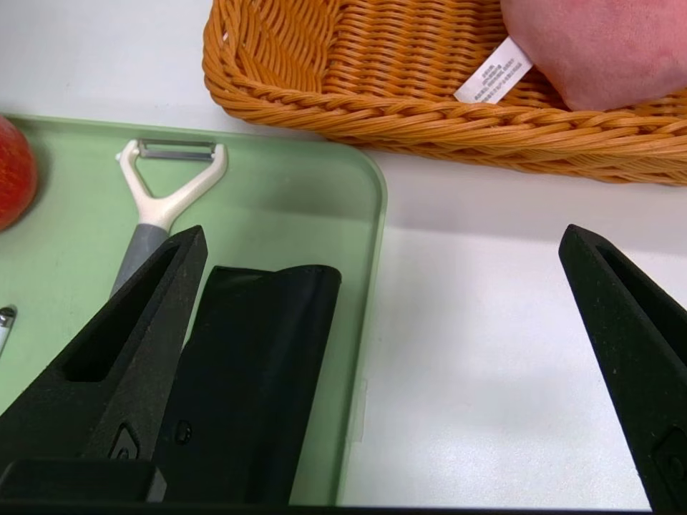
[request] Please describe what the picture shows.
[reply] The picture shows two black gripper fingers above a white surface, with a green tray holding a peeler, a red round object and a black item, beside a woven basket containing a pink plush object.
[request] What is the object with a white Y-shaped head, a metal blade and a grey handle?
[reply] A vegetable peeler
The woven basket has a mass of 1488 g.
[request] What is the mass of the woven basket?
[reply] 1488 g
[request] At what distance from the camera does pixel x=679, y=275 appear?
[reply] 25.7 centimetres
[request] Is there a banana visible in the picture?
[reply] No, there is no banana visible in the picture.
